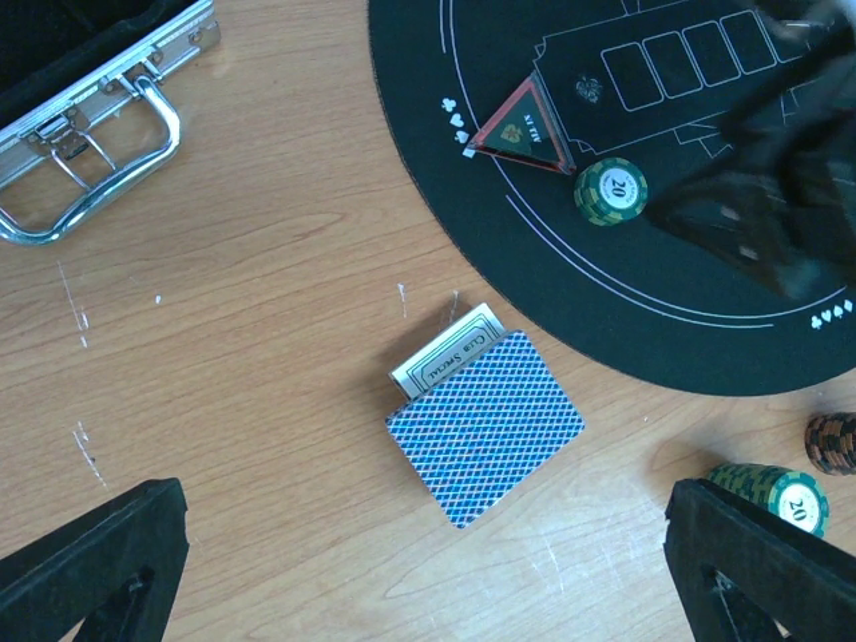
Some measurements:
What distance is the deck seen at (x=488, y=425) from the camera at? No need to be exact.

The deck seen at (x=488, y=425) sits about 26 centimetres away.

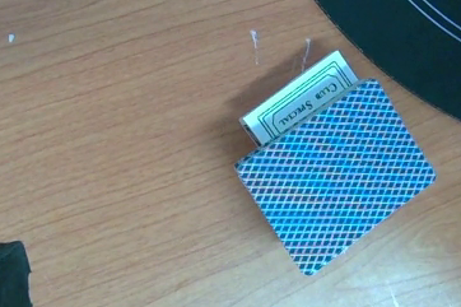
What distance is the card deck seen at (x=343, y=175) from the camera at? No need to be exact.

The card deck seen at (x=343, y=175) sits about 25 centimetres away.

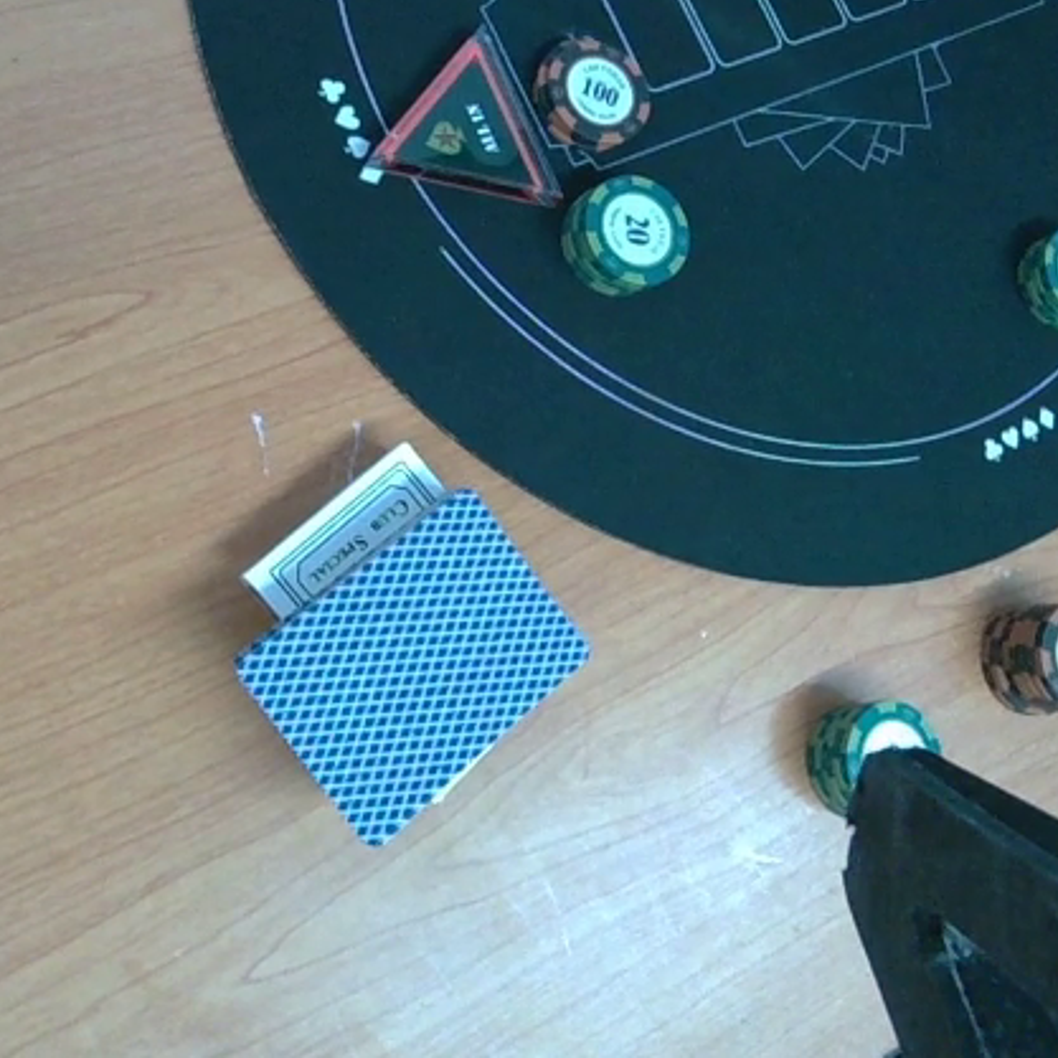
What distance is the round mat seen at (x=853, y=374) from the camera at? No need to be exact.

The round mat seen at (x=853, y=374) sits about 38 centimetres away.

